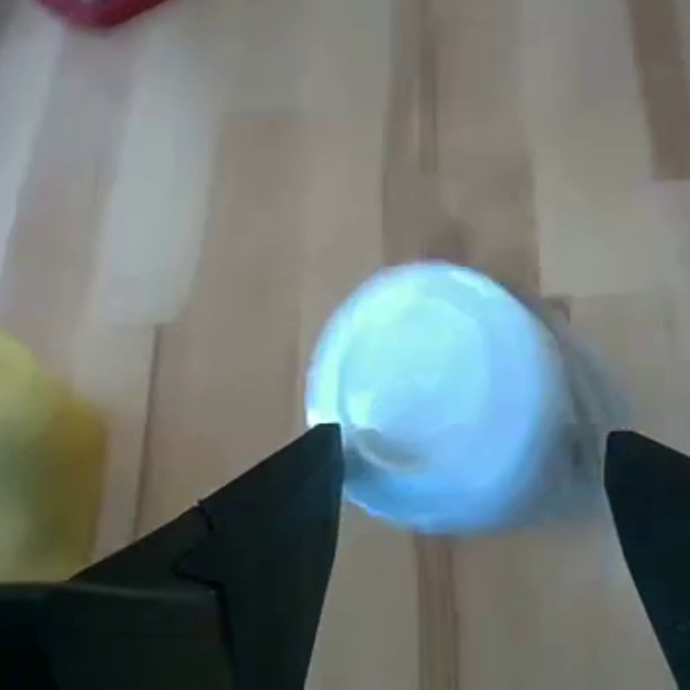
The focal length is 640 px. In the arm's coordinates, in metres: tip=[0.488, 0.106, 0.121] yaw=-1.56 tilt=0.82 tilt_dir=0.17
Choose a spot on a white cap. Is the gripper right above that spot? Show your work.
White cap: pixel (432, 398)
Where the gripper would land: (483, 472)
Error right in the picture ~ -0.010 m
Error up in the picture ~ 0.014 m
Picture right, in the arm's axes = (cos(yaw), sin(yaw)) = (cos(-1.56), sin(-1.56)) = (0.011, -1.000)
Picture up, in the arm's axes = (-sin(yaw), cos(yaw)) = (1.000, 0.011)
Move = error right * picture right + error up * picture up = -0.010 * (0.011, -1.000) + 0.014 * (1.000, 0.011) = (0.014, 0.010) m
Target = tip + move = (0.488, 0.106) + (0.014, 0.010) = (0.502, 0.116) m
Distance to move = sqrt(0.014**2 + 0.010**2) = 0.017 m
Lined up (within 0.02 m)? 0.017 < 0.02, so yes
